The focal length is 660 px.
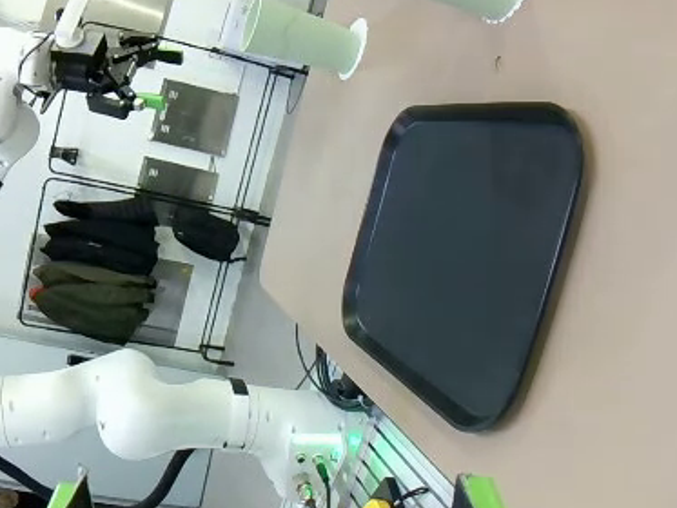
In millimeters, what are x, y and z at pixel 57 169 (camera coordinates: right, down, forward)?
(-1815, -577, 4010)

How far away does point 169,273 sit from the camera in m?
4.33

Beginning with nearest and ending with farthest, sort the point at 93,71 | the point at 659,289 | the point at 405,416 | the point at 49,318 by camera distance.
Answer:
1. the point at 659,289
2. the point at 405,416
3. the point at 93,71
4. the point at 49,318

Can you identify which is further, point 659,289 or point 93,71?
point 93,71

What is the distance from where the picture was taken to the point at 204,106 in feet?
14.14

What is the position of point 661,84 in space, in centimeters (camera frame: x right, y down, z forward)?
(21.8, -11.6, 39.8)

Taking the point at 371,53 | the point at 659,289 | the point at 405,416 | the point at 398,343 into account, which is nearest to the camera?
the point at 659,289

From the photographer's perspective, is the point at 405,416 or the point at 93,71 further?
the point at 93,71

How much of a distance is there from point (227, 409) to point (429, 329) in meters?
0.45

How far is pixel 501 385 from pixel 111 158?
4.07 meters

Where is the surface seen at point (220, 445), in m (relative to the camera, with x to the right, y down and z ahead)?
(-0.175, 0.288, 0.953)

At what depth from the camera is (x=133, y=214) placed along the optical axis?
12.928 ft

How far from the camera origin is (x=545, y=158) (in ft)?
1.64

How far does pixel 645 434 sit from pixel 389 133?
0.47 m

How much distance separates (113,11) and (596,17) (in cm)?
416.7

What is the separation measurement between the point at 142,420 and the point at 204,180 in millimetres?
3674

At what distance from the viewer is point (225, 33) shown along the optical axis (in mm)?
4201

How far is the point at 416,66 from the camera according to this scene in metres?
0.74

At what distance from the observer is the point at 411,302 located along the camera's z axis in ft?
2.12

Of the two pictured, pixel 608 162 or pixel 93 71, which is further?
pixel 93 71

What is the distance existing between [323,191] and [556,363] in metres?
0.56

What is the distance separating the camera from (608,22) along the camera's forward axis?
1.487ft

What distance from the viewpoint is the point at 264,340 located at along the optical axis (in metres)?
3.86
